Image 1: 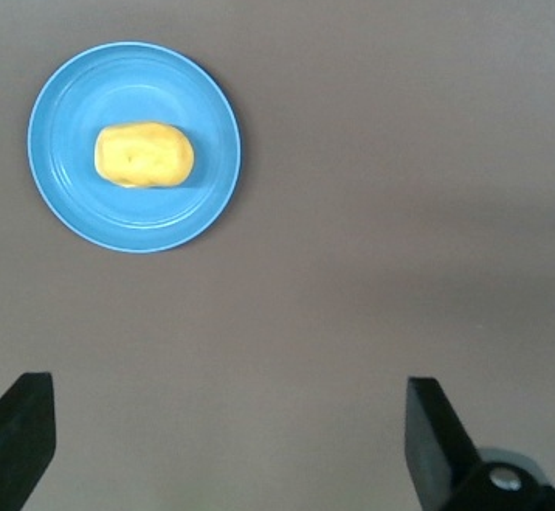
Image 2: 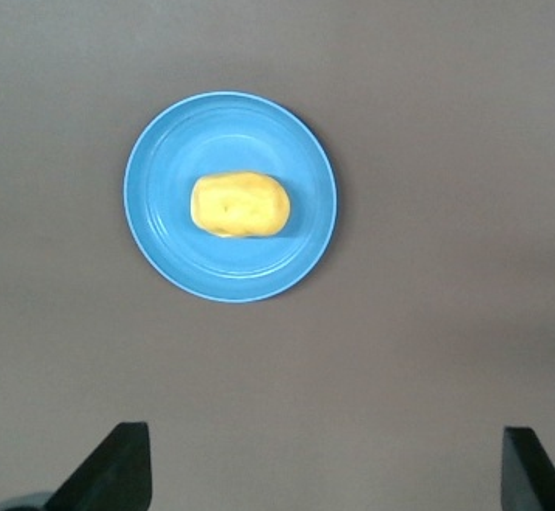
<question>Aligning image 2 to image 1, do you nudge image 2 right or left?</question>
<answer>left</answer>
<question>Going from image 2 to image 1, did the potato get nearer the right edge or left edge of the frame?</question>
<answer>left edge</answer>
